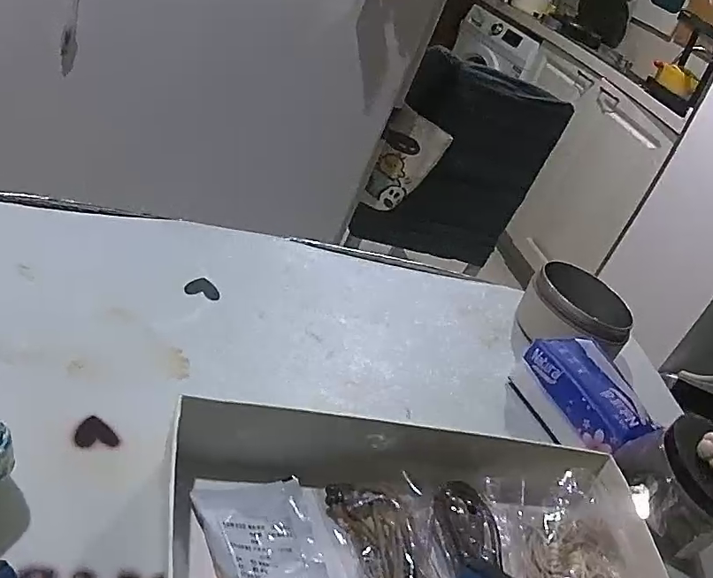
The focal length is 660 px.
**Question:** What is the depth value of point column 697, row 406? Report lengths in m.
**Answer:** Roughly 1.71 meters

**Question:** What is the depth value of point column 561, row 210? Report lengths in m.
**Answer:** Roughly 2.38 meters

**Question:** What is the depth value of point column 471, row 98? Report lengths in m.
**Answer:** Roughly 1.30 meters

**Question:** What is the depth value of point column 197, row 369? Report lengths in m.
**Answer:** Roughly 0.43 meters

**Question:** What is the depth value of point column 688, row 304? Report lengths in m.
**Answer:** Roughly 1.75 meters

